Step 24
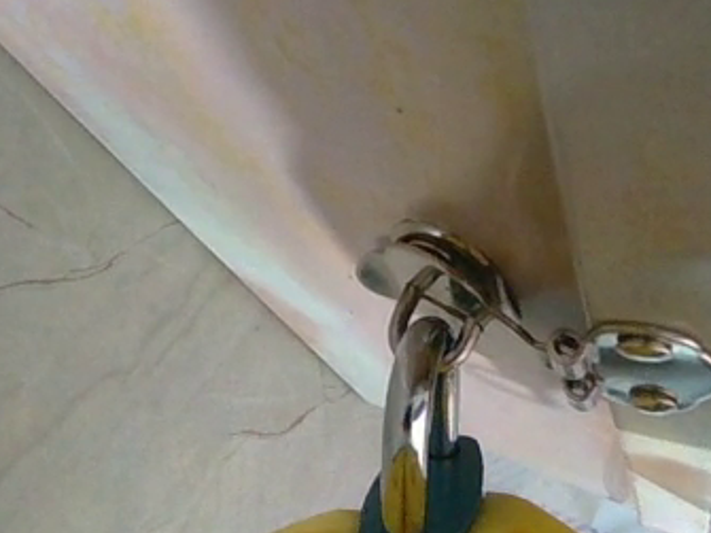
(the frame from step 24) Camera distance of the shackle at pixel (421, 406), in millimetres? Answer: approximately 79 mm
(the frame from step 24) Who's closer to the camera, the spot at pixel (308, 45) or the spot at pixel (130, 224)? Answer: the spot at pixel (308, 45)
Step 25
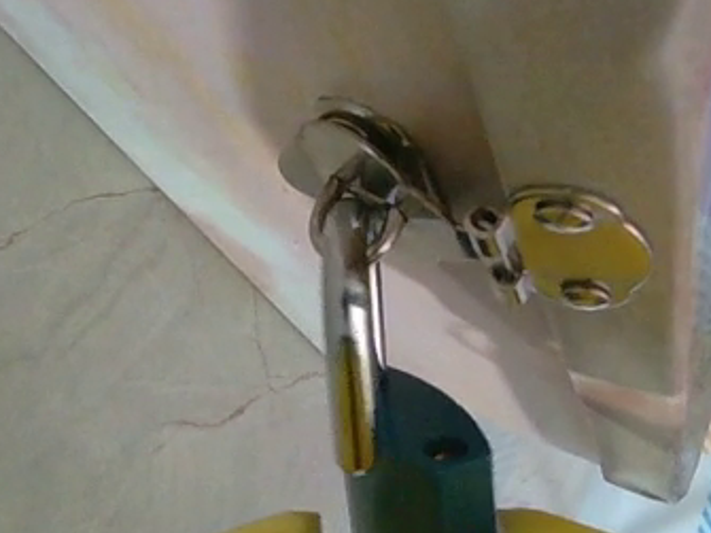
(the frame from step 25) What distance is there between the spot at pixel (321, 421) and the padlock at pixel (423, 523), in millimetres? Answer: approximately 128 mm
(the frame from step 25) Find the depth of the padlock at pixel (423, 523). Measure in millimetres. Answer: approximately 82 mm
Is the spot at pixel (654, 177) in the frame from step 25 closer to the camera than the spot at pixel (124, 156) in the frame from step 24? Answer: yep
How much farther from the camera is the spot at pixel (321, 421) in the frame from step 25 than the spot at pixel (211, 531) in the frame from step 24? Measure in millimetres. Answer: 43 mm
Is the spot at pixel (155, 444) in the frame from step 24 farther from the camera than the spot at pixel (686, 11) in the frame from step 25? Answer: yep
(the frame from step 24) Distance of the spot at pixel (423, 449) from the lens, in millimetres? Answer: approximately 80 mm
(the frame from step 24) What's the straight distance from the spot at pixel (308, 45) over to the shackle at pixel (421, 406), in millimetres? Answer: approximately 35 mm
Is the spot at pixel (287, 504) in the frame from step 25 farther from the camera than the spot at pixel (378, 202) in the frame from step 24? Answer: yep
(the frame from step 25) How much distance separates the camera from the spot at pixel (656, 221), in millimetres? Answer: approximately 61 mm
